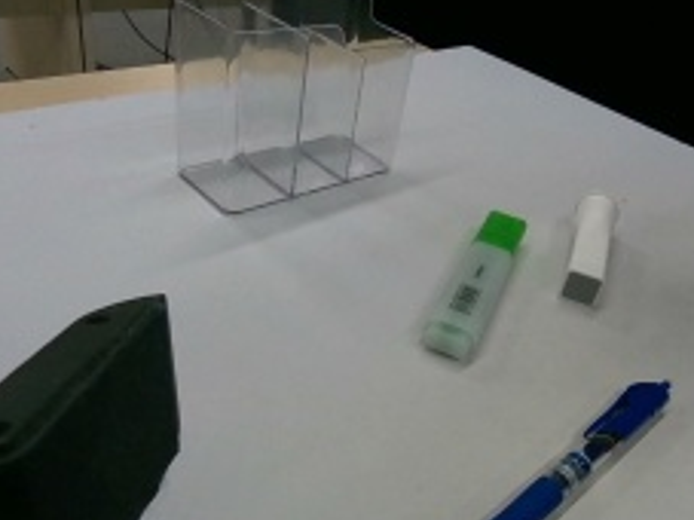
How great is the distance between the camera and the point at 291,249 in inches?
13.86

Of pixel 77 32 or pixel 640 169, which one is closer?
pixel 640 169

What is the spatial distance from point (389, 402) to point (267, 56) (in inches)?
6.97

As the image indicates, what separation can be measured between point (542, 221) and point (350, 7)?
0.177 m

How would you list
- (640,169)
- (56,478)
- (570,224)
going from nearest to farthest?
(56,478) < (570,224) < (640,169)

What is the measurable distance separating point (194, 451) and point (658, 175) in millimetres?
416

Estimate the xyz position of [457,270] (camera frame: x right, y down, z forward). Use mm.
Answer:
(60, 6, 356)

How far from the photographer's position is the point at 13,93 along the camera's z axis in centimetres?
51.0

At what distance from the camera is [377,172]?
1.432 ft

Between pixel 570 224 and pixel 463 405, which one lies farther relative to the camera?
pixel 570 224

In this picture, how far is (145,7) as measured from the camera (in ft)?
5.582

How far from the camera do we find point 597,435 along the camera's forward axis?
25.5cm

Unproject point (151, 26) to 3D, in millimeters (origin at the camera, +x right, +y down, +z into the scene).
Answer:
(-607, -733, 2150)

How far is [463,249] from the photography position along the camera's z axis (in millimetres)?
375

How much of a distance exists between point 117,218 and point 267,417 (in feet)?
0.510

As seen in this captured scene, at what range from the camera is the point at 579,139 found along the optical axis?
0.540m

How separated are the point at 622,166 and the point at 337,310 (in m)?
0.304

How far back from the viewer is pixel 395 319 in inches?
12.41

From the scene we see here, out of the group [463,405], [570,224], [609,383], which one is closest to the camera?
[463,405]

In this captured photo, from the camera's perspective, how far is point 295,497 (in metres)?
0.229

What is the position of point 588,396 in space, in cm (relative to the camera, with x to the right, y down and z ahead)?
(10.8, 6.1, 28.8)

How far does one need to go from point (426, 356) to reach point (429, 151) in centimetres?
21.8
